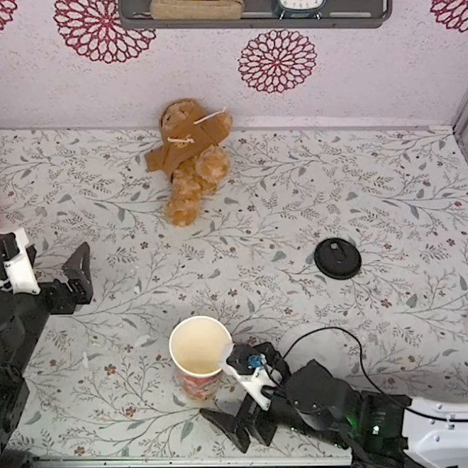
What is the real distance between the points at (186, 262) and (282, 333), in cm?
22.1
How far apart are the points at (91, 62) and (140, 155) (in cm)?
22.8
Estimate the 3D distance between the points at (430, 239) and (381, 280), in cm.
15.0
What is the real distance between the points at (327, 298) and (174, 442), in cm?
37.3
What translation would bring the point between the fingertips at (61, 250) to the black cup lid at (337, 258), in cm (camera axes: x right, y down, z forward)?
47.8, 4.2, 20.1
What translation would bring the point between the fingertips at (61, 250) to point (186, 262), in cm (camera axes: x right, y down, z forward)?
19.1, 5.1, 21.0
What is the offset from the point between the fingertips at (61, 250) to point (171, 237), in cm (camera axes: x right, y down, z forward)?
16.0, 0.6, 24.7
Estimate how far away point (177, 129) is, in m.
1.118
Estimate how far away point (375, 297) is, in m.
0.973
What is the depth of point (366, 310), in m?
0.954
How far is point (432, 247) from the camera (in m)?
1.039
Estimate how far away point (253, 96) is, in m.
1.229
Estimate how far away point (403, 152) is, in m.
1.205
